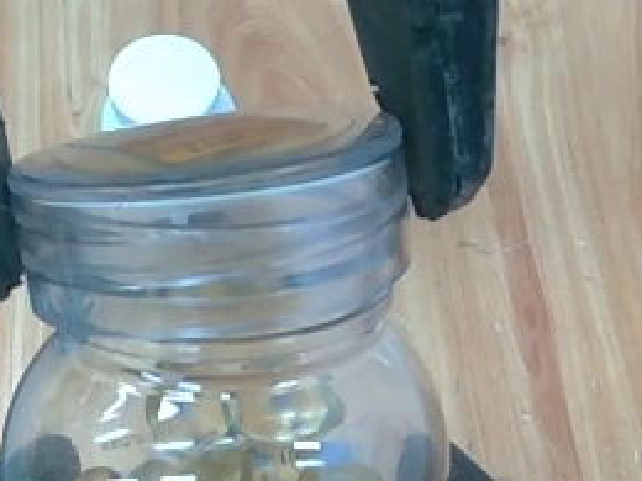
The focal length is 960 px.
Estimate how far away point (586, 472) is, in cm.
37.7
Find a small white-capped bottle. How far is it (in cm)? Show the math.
Pixel: (166, 75)
Edge pixels: (110, 86), (218, 69)
Size in pixels = sqrt((218 - 110)**2 + (86 - 69)**2) = 109 px
Actual size ~ 3.7 cm
Depth = focal length * actual size / size in pixels = 960 * 3.7 / 109 = 32.6 cm
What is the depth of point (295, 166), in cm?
8.3
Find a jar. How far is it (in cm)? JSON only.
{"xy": [225, 457], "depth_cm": 8.7}
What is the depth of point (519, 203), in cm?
42.0
